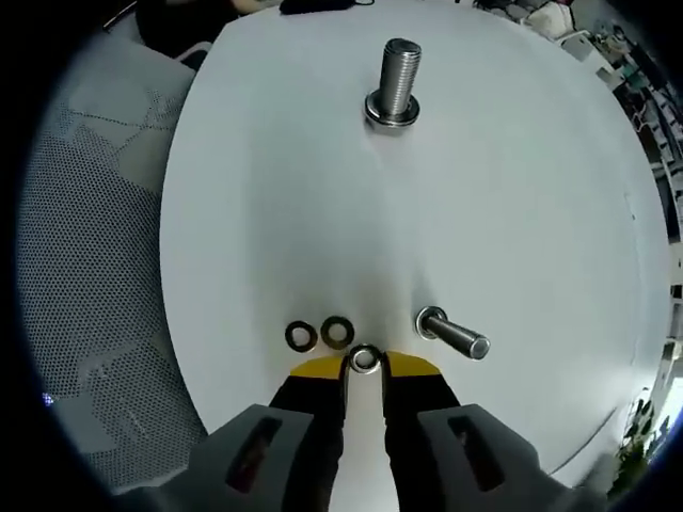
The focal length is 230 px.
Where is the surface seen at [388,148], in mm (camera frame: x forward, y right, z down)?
(140, 27, -72)

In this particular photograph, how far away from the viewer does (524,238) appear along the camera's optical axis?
0.424ft

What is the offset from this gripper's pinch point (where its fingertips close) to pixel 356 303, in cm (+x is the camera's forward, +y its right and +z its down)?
(0.1, -0.7, -2.6)

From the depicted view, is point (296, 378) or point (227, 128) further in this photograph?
point (227, 128)

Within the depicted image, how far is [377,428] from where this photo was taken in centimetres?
11.9

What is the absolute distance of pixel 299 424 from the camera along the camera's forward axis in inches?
2.16

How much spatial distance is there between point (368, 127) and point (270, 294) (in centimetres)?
13.2

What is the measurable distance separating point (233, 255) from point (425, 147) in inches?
5.94

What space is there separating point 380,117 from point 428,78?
0.09 meters

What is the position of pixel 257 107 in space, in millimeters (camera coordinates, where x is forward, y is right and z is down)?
(150, -78, -125)

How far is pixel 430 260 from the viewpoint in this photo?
13.0cm

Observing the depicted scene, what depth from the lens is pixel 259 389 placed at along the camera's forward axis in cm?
12.4

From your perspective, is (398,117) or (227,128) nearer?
(398,117)

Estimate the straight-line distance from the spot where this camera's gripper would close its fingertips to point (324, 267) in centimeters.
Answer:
5.4

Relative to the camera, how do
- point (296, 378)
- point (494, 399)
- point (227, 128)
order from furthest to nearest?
point (227, 128)
point (494, 399)
point (296, 378)

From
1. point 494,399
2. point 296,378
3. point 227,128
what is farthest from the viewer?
point 227,128

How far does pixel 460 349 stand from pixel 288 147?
0.16 m

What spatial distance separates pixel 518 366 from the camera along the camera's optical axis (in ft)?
0.39

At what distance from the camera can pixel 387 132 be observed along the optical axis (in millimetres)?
141

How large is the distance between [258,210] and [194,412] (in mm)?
183

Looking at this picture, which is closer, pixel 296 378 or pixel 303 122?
pixel 296 378

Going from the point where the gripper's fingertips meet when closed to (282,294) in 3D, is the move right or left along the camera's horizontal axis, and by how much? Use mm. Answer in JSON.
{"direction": "left", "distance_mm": 52}

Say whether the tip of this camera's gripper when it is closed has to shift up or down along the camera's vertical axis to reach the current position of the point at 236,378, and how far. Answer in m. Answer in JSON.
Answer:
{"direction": "down", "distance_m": 0.032}

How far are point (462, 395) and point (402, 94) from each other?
197 mm

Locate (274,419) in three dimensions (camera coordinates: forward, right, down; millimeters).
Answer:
(55, -24, 54)

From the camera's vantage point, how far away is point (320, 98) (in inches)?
5.82

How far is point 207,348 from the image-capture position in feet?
0.42
